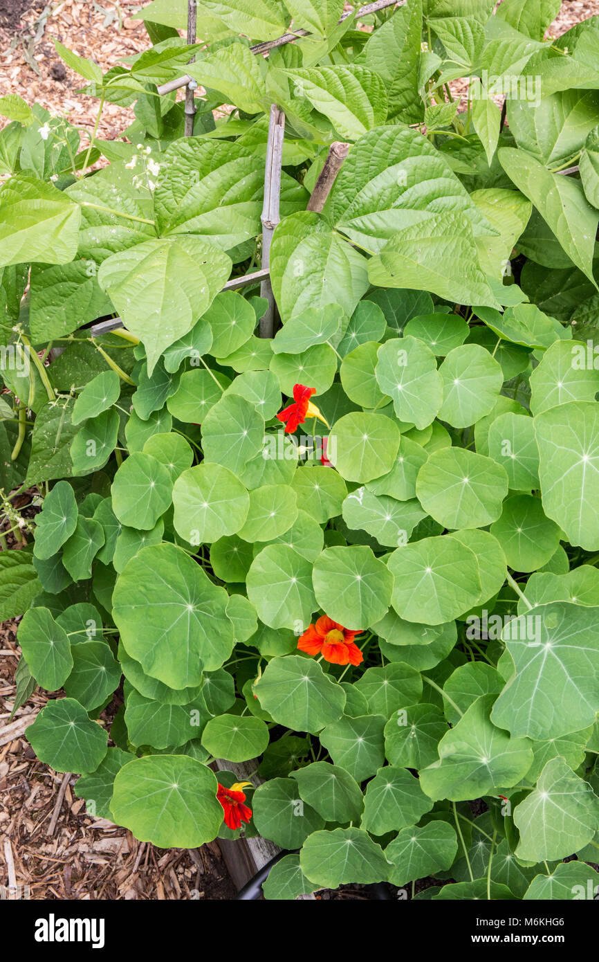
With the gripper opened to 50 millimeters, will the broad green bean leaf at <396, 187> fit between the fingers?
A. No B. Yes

A.

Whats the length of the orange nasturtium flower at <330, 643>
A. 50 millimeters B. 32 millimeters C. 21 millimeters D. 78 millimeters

A.

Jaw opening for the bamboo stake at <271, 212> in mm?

15 millimeters

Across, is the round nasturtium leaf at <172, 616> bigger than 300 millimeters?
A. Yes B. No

B.

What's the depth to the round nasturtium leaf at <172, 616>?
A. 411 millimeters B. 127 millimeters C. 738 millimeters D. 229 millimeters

C.

